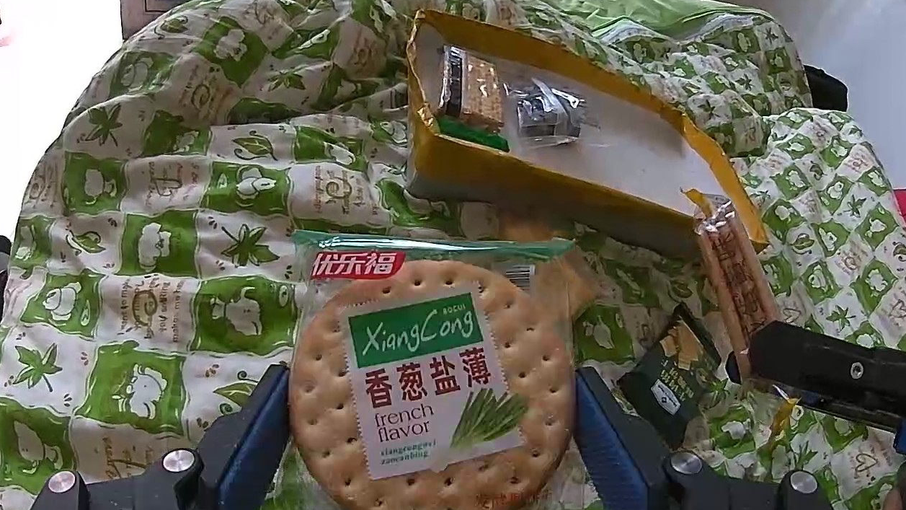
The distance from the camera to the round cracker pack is 10.3 cm.
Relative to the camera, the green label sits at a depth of 10.8 cm.
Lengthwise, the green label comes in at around 3.2 cm.
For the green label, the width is 1.3 cm.
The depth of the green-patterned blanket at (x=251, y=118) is 24.8 cm.
